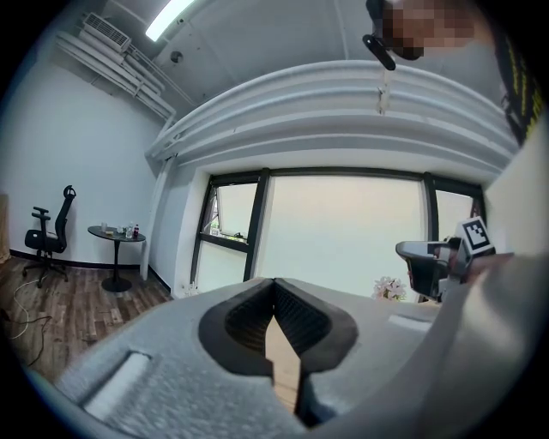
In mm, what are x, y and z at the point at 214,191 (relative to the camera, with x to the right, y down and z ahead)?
(-881, -388, 1779)

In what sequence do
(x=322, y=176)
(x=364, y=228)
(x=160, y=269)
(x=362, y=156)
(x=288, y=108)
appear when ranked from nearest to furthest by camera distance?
(x=288, y=108), (x=362, y=156), (x=364, y=228), (x=322, y=176), (x=160, y=269)

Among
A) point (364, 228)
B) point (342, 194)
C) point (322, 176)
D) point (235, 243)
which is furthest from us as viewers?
point (235, 243)

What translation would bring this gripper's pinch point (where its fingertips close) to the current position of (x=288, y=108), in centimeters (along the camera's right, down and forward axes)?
(9.3, -87.0, 68.2)

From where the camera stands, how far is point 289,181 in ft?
4.495

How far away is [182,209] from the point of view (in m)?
1.484

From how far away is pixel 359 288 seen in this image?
36.31 inches

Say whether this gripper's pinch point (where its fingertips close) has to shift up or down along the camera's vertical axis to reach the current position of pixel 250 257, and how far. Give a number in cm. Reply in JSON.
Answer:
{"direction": "down", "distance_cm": 34.6}

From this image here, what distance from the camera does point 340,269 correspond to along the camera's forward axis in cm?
101.9

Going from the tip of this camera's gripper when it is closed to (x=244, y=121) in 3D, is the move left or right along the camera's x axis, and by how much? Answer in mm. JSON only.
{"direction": "left", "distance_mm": 279}

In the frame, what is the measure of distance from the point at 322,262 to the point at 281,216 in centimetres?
60.2

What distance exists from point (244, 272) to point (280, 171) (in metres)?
1.130

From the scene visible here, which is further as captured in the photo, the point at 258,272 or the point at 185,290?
the point at 185,290

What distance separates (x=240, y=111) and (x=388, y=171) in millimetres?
1420

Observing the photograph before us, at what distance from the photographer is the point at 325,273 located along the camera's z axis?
1.063 meters

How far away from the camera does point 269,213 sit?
1390 mm

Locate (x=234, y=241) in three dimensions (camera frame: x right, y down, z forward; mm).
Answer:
(-451, 261, 1396)

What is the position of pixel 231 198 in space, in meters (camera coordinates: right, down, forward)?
(-0.603, -0.269, 1.717)

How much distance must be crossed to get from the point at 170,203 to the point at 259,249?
5.194 feet

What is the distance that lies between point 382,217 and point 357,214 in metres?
0.230

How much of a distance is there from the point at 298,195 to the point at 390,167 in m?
0.930

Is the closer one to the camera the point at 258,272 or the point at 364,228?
the point at 364,228

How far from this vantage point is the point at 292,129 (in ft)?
3.431

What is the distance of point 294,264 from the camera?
46.75 inches

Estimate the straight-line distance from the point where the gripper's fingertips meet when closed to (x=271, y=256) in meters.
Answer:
1.231

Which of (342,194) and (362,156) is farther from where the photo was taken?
(342,194)

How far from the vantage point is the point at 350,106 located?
662mm
